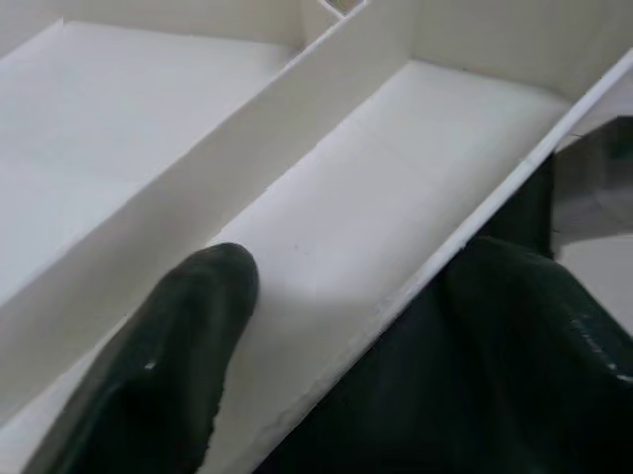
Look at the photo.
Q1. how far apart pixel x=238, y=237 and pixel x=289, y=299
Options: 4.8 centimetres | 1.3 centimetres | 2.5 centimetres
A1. 2.5 centimetres

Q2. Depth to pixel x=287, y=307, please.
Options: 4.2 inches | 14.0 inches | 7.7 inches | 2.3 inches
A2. 4.2 inches

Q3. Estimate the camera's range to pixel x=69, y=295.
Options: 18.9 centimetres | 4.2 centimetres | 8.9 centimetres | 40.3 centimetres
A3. 8.9 centimetres

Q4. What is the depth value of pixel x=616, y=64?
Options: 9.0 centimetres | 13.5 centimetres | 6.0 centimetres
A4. 9.0 centimetres

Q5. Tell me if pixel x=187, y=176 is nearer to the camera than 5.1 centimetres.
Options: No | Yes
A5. No

